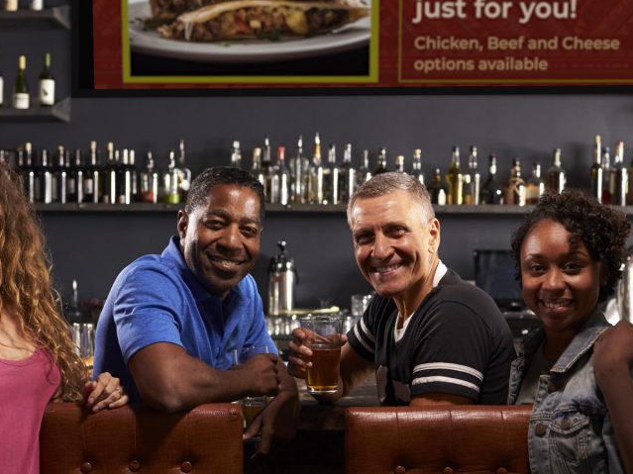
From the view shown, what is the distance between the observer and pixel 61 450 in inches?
69.0

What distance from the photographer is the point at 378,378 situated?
222cm

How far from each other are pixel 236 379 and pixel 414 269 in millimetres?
492

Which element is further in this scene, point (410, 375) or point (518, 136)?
point (518, 136)

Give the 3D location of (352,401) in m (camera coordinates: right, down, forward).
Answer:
(0.09, 0.44, 2.35)

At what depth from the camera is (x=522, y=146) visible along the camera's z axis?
16.0ft

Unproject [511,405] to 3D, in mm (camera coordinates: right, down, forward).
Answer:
(401, 346, 1826)

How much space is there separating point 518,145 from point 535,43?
560 mm

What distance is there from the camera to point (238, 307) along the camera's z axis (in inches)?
93.0

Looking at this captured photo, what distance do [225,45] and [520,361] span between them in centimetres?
339

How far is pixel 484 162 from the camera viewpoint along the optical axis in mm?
4918

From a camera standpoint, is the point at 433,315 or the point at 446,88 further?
the point at 446,88

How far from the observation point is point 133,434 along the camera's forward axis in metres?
1.76

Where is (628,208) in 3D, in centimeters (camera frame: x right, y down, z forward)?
(158, -15, 451)

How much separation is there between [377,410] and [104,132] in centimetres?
365

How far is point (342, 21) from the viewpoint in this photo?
15.9 ft

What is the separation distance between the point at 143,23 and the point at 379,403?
3.26 m

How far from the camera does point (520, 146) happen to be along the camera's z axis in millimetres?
4888

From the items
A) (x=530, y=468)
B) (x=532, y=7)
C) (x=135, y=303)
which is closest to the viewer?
(x=530, y=468)

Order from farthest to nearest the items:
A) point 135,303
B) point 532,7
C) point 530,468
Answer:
1. point 532,7
2. point 135,303
3. point 530,468

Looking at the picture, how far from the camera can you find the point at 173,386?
1.81m

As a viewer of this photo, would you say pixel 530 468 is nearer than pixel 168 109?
Yes

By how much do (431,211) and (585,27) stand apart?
303 cm
